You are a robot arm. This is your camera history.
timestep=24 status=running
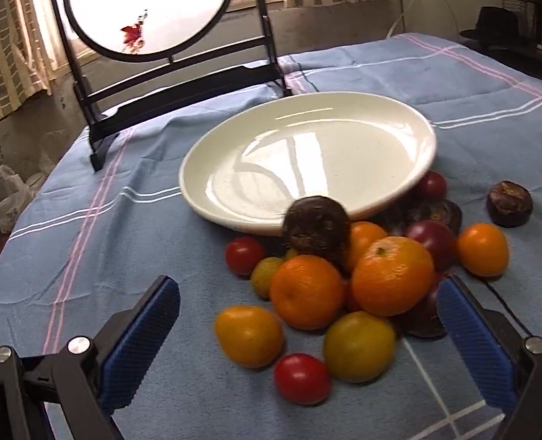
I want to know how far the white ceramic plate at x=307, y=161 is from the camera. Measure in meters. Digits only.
0.321
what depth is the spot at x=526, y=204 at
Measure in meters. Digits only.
0.189
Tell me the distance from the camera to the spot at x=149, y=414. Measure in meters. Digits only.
0.160
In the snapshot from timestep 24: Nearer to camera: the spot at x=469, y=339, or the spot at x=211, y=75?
spot at x=469, y=339
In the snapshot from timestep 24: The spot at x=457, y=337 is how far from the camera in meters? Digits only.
0.085
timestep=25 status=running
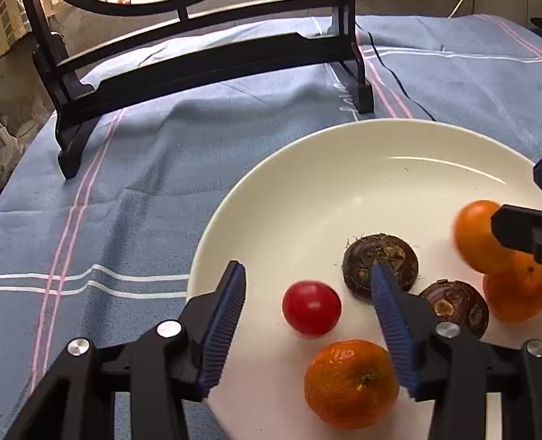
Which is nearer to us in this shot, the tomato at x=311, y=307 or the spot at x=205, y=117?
tomato at x=311, y=307
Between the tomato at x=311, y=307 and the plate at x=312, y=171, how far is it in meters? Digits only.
0.107
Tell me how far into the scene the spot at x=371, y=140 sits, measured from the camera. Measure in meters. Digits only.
0.223
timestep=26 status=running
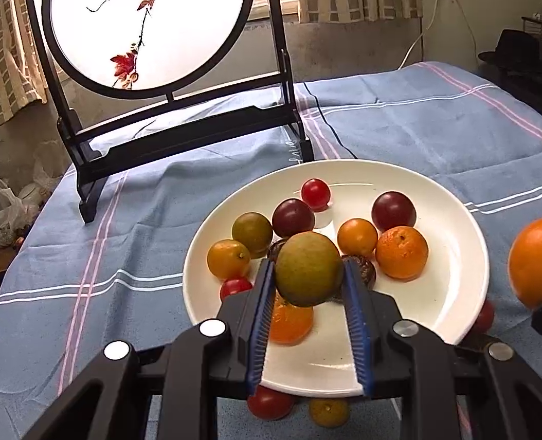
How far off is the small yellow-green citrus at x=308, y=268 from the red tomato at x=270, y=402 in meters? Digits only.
0.123
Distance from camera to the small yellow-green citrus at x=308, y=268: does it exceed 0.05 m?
yep
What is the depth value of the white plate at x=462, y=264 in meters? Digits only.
0.226
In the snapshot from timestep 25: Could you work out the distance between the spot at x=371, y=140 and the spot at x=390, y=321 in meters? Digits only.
0.165
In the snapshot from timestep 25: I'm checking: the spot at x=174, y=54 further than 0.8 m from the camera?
nope
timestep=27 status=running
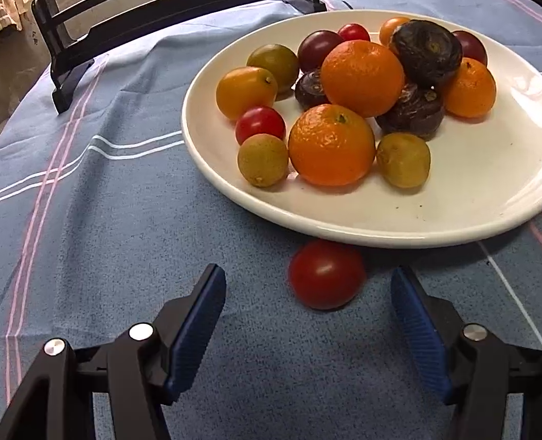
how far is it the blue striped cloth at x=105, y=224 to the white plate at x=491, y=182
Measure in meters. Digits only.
0.224
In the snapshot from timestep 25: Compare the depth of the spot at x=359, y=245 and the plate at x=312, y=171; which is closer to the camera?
spot at x=359, y=245
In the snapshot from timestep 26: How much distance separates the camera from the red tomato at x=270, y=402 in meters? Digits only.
0.178
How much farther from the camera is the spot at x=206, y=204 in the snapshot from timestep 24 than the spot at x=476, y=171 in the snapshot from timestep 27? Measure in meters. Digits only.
0.135
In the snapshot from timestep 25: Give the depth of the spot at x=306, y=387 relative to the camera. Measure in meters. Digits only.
0.126
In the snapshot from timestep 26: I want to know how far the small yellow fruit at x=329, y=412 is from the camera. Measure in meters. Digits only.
0.167
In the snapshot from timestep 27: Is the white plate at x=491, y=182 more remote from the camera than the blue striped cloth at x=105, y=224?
nope
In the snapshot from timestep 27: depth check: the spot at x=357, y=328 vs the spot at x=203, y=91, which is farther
spot at x=203, y=91
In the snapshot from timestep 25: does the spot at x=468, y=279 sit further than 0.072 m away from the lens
yep
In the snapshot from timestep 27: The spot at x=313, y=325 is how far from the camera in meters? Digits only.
0.124
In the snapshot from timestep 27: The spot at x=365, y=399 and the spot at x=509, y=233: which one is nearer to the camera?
spot at x=365, y=399
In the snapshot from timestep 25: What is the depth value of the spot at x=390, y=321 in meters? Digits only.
0.092
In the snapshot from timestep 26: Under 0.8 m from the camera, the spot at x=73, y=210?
yep
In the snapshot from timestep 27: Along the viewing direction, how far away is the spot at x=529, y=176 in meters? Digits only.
0.125
